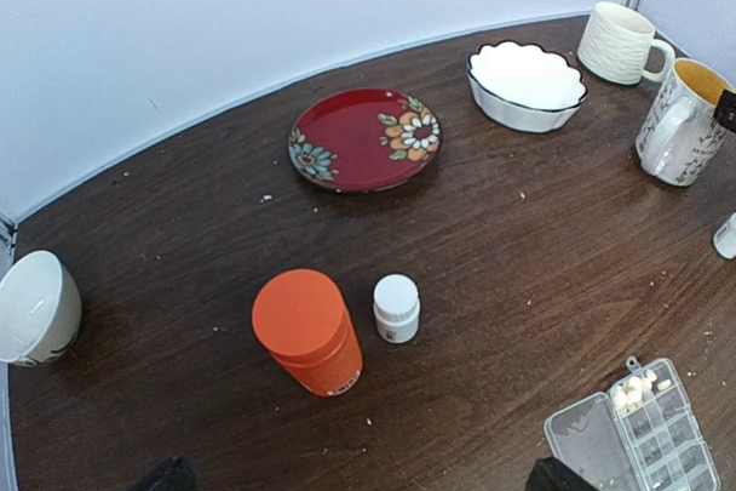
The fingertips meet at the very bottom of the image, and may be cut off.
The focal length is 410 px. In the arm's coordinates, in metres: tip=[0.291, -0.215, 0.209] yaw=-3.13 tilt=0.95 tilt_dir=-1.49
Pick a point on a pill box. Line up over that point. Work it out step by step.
Pill box: at (676, 469)
Going straight down, the gripper lands at: (389, 489)
Error right in the picture ≈ 0.230 m
Error up in the picture ≈ -0.016 m (measured in the arm's xy plane; from this camera angle, the point appears above the landing spot)
Picture right, in the arm's axes = (cos(yaw), sin(yaw)) = (cos(-3.13), sin(-3.13)) = (-1.000, -0.012)
Picture up, in the arm's axes = (-sin(yaw), cos(yaw)) = (0.012, -1.000)
Move = error right · picture right + error up · picture up = 0.230 · (-1.000, -0.012) + (-0.016) · (0.012, -1.000) = (-0.230, 0.013) m
New position = tip + move = (0.291, -0.215) + (-0.230, 0.013) = (0.061, -0.202) m
Distance to move = √((-0.230)² + 0.013²) = 0.230 m
Lined up before moving (within 0.02 m)? 0.230 ≥ 0.02, so no
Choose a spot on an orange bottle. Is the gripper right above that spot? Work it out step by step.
Orange bottle: at (308, 334)
Going straight down, the gripper lands at: (389, 489)
Error right in the picture ≈ -0.038 m
Error up in the picture ≈ 0.078 m
Picture right, in the arm's axes = (cos(yaw), sin(yaw)) = (cos(-3.13), sin(-3.13)) = (-1.000, -0.012)
Picture up, in the arm's axes = (-sin(yaw), cos(yaw)) = (0.012, -1.000)
Move = error right · picture right + error up · picture up = -0.038 · (-1.000, -0.012) + 0.078 · (0.012, -1.000) = (0.039, -0.078) m
New position = tip + move = (0.291, -0.215) + (0.039, -0.078) = (0.330, -0.293) m
Distance to move = √(0.039² + (-0.078)²) = 0.087 m
Lined up (within 0.02 m)? 0.087 ≥ 0.02, so no
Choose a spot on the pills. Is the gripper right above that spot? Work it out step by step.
Pills: at (633, 387)
Going straight down, the gripper lands at: (389, 489)
Error right in the picture ≈ 0.195 m
Error up in the picture ≈ 0.057 m
Picture right, in the arm's axes = (cos(yaw), sin(yaw)) = (cos(-3.13), sin(-3.13)) = (-1.000, -0.012)
Picture up, in the arm's axes = (-sin(yaw), cos(yaw)) = (0.012, -1.000)
Move = error right · picture right + error up · picture up = 0.195 · (-1.000, -0.012) + 0.057 · (0.012, -1.000) = (-0.194, -0.059) m
New position = tip + move = (0.291, -0.215) + (-0.194, -0.059) = (0.097, -0.274) m
Distance to move = √((-0.194)² + (-0.059)²) = 0.203 m
Lined up (within 0.02 m)? 0.203 ≥ 0.02, so no
